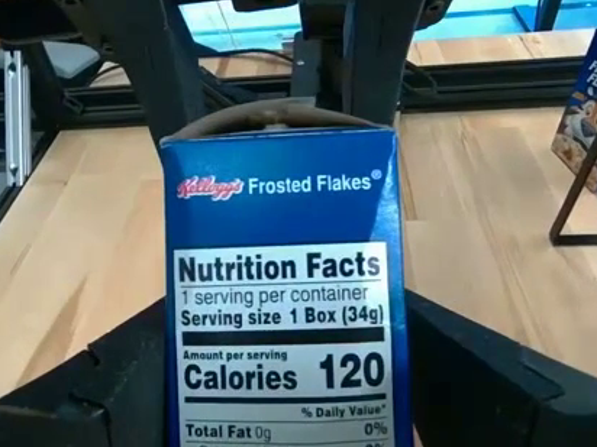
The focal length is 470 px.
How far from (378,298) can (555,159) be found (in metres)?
0.475

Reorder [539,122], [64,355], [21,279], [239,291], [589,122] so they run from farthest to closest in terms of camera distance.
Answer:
[539,122], [589,122], [21,279], [64,355], [239,291]

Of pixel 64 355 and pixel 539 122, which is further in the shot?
pixel 539 122

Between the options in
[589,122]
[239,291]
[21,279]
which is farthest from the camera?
[589,122]

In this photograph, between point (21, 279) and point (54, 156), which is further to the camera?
point (54, 156)

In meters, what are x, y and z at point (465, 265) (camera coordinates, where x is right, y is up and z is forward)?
(0.134, -0.034, 0.396)

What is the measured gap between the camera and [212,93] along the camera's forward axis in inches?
21.58

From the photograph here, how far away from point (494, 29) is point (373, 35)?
9.719 ft

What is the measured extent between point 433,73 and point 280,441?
1.891ft

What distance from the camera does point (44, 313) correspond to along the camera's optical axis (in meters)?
0.378

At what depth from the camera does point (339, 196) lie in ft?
0.263

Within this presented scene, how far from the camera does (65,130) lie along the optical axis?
1.900 feet

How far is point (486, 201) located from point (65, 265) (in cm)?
39.1

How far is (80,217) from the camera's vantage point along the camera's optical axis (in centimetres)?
46.0

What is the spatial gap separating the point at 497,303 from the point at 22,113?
52.4 centimetres

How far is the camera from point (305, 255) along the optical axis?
79 mm

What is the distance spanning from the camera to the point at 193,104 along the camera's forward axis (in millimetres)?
119

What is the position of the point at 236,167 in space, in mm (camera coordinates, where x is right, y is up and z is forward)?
(-11, 10, 80)

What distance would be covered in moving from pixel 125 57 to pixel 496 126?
1.631 ft

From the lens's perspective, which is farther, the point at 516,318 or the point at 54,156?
the point at 54,156

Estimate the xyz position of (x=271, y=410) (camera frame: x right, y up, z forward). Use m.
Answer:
(-0.005, -0.031, 0.078)

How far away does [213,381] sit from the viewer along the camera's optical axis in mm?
78

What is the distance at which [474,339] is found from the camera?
0.081 m
